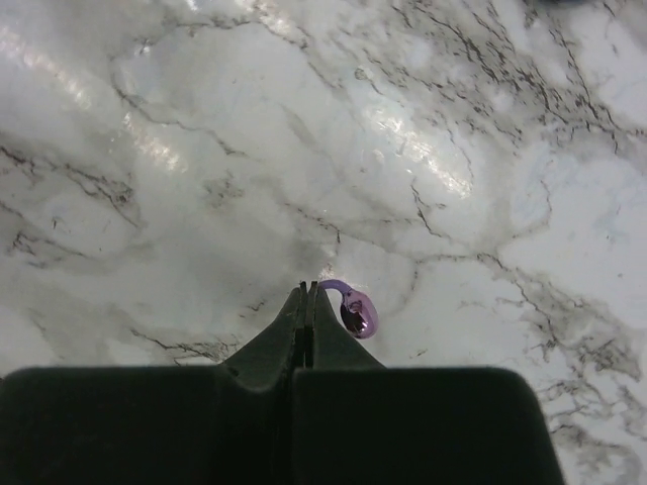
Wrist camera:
Operator: Work out how far the translucent purple earbud located at <357, 312> is from the camera's viewpoint. Report lengths in millimetres.
Robot: 184 mm
Operator: Work out how far the surface at <398, 137> is from the camera's viewpoint. Report lengths in millimetres.
Robot: 165 mm
Operator: Work out how far the surface at <541, 223> is from the camera's viewpoint. Report lengths in millimetres.
Robot: 185 mm
Operator: Work out how far the surface at <430, 315> is from the camera's viewpoint. Report lengths in millimetres.
Robot: 197 mm
Operator: Work out how far the surface at <628, 284> is from the camera's viewpoint. Report lengths in millimetres.
Robot: 202 mm
